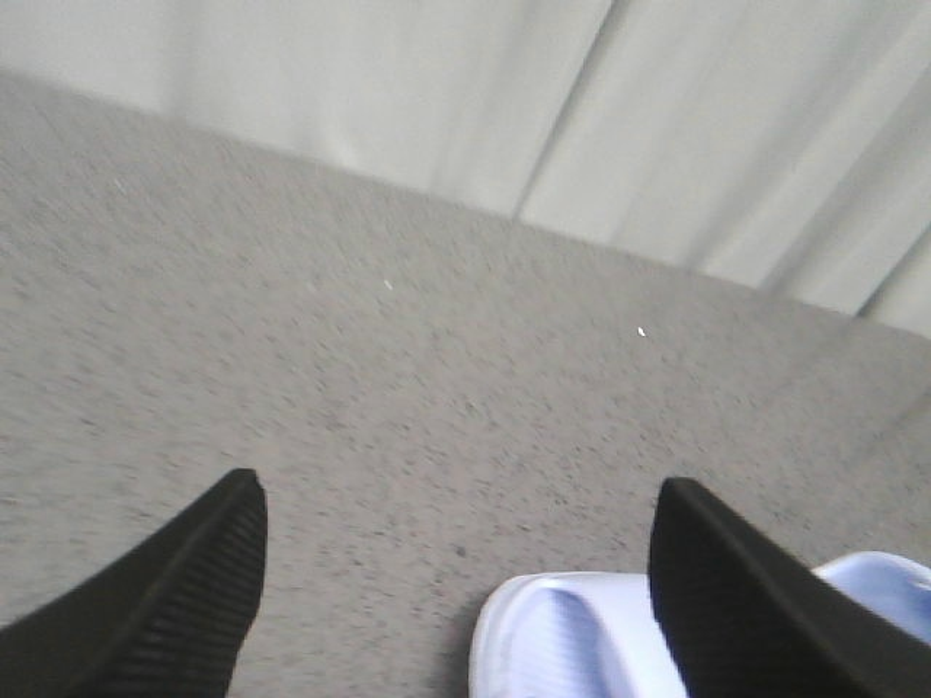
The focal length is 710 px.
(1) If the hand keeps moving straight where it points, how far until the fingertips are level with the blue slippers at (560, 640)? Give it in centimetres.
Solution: Looking down the gripper's axis, the fingertips are behind the blue slippers at (560, 640) by 9.6 cm.
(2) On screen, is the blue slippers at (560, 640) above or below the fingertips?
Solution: In the picture, the blue slippers at (560, 640) is below the fingertips.
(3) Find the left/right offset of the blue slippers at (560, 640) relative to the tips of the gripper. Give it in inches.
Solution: The side offset from the fingertips to the blue slippers at (560, 640) works out to 1.3 in right.
